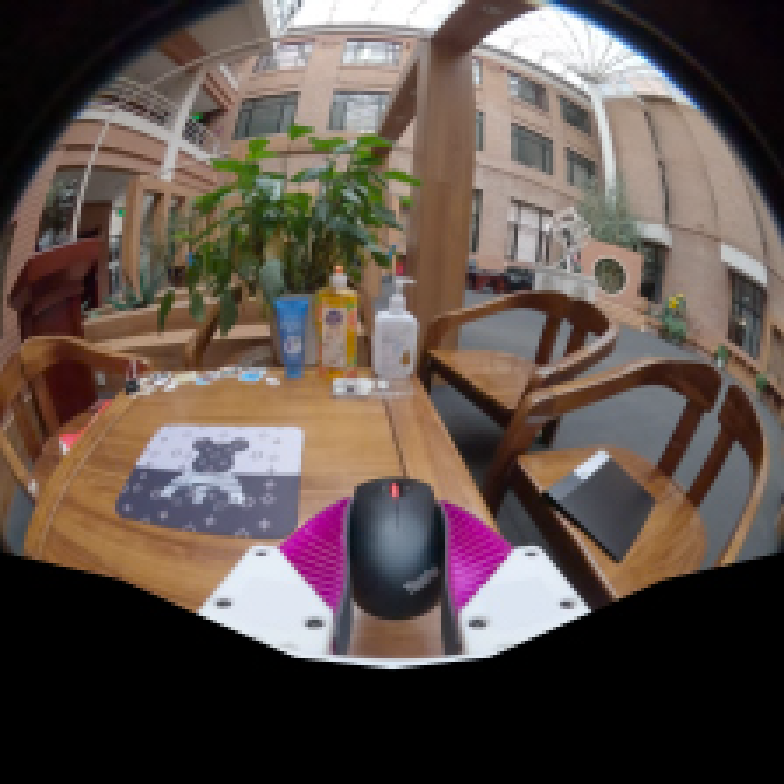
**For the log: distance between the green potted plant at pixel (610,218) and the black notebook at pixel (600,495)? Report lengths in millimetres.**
Approximately 8517mm.

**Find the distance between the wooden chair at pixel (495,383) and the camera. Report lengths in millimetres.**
Maybe 1073mm.

